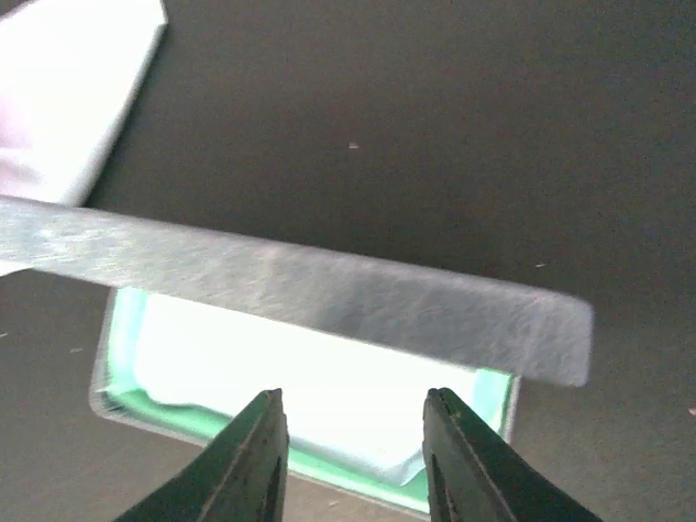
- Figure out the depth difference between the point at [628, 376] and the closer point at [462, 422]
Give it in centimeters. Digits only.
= 7.5
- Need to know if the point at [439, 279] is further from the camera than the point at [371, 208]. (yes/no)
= No.
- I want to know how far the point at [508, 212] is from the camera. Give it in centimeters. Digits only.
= 16.1
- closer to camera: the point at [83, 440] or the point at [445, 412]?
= point at [445, 412]
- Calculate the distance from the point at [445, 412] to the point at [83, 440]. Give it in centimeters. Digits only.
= 18.9
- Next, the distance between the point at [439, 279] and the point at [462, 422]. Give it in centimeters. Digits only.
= 2.6
